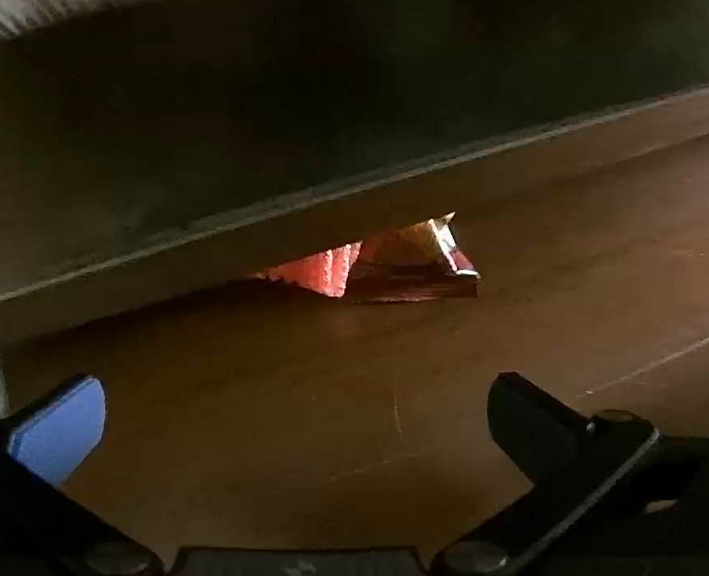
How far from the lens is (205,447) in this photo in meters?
0.23

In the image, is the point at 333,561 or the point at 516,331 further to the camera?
the point at 516,331

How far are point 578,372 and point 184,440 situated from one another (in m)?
0.16

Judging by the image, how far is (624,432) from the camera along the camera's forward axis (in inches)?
3.74

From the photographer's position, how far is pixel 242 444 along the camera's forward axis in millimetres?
233

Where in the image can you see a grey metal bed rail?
[224, 116]

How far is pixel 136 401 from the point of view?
0.784 feet

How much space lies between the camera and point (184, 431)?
0.23 m

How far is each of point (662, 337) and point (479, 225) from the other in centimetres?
9.6

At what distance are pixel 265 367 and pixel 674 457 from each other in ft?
0.59

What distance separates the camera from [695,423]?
8.79 inches

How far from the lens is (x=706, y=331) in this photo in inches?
9.37

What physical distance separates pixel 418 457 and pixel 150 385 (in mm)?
113

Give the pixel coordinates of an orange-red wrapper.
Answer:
(317, 272)

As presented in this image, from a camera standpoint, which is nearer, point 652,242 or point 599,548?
point 599,548

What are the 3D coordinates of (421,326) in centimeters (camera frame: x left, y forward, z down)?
(-2.7, 24.6, 1.6)

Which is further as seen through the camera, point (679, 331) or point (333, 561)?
point (679, 331)

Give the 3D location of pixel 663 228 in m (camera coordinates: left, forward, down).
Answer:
(-0.144, 0.255, -0.025)

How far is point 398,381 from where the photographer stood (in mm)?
239
